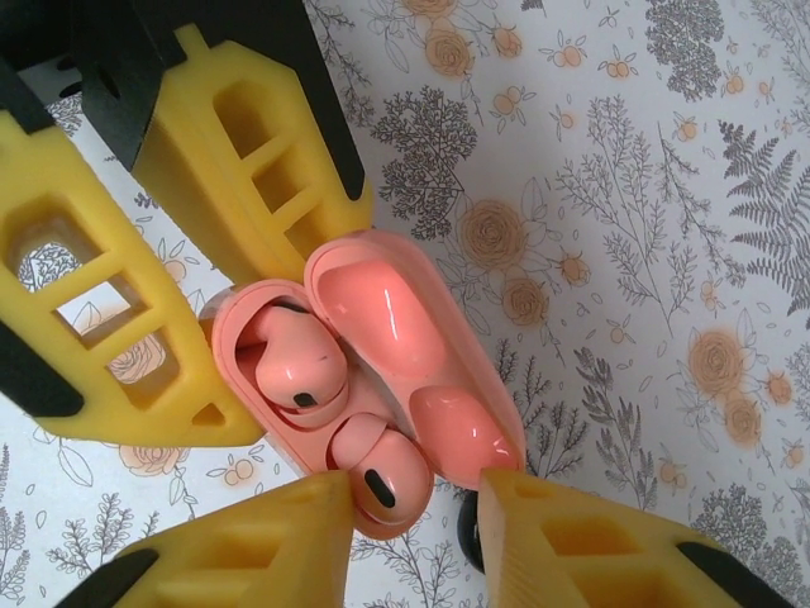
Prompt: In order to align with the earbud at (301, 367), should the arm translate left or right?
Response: Left

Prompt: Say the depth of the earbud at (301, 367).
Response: 7.7 centimeters

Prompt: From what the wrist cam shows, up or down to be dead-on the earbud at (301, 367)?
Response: Up

